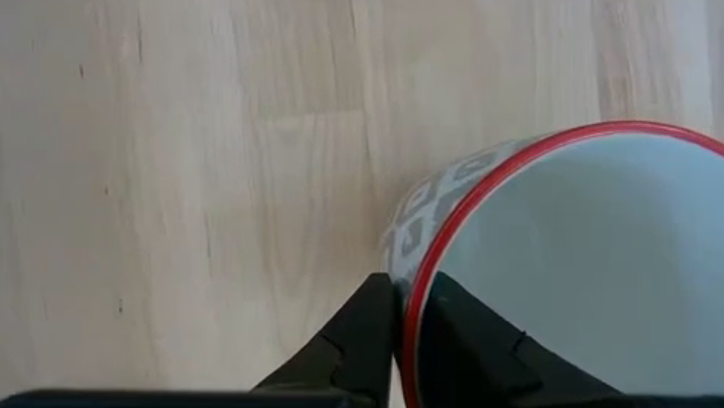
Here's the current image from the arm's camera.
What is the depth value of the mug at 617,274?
138 mm.
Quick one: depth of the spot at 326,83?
192 mm.
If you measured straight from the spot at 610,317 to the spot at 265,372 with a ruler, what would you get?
129 mm.
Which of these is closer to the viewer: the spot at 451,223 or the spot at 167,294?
The spot at 451,223.
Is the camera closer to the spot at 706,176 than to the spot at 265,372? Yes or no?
Yes.
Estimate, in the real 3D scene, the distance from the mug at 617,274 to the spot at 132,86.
181 mm.
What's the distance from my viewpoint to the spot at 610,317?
138 mm.
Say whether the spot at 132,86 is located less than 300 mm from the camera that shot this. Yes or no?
Yes.
